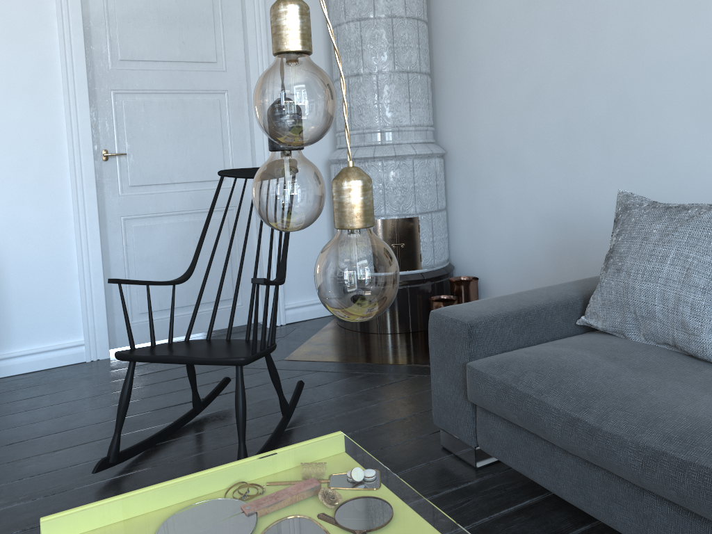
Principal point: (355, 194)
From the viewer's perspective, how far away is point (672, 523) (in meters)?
1.32

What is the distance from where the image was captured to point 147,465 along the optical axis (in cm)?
211

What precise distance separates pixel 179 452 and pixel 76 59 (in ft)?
7.11

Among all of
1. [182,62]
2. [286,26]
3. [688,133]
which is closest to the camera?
[286,26]

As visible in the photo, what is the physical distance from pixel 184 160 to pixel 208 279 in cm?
74

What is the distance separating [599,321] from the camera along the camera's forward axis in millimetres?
2015

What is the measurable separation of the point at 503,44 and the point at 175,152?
198 cm

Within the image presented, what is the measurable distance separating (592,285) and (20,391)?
8.69ft

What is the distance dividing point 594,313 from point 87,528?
864cm

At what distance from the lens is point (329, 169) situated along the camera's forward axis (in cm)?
405

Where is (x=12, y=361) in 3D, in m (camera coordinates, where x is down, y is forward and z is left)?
(0.87, 3.19, 1.79)

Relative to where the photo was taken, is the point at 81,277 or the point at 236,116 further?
the point at 236,116

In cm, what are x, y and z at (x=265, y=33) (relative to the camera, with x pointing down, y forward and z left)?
(-100, 380, 56)

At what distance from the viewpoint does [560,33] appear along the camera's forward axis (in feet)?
9.73

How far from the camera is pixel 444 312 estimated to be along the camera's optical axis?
204cm

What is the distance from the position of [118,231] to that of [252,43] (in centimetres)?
137

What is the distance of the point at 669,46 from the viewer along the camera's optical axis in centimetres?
248

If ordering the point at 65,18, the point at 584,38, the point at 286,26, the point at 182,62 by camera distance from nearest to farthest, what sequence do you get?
the point at 286,26 < the point at 584,38 < the point at 65,18 < the point at 182,62

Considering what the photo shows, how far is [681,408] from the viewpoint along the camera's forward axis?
4.69ft

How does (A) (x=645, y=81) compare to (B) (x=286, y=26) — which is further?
(A) (x=645, y=81)

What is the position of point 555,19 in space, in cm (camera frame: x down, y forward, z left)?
(-85, 299, -97)

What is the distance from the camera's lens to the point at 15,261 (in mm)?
3200
